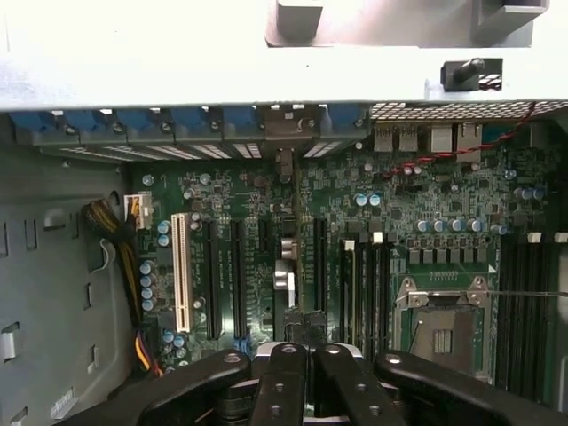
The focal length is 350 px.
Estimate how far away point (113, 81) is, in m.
0.10
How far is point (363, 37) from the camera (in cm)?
26.7
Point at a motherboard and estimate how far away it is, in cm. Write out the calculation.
Location: (249, 243)
Endpoints: (139, 246), (501, 258)
Span in the image = √((501 − 139)² + (258 − 246)²) = 362 px
Actual span ≈ 27.6 cm
Depth = focal length × actual span / span in the image = 350 × 27.6 / 362 = 26.7 cm
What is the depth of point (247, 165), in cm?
25.7
